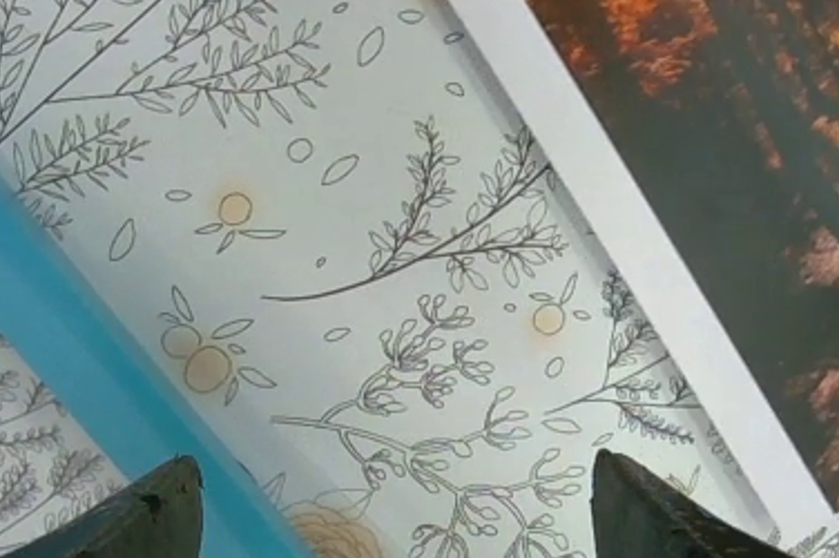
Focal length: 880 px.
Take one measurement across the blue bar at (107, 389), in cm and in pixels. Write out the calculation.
True size ≈ 2.3 cm
Edge pixels: (75, 416), (147, 356)
Apparent size = √((147 − 75)² + (416 − 356)²) = 94 px
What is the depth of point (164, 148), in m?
0.22
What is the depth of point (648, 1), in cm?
22.7
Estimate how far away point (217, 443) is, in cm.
23.0
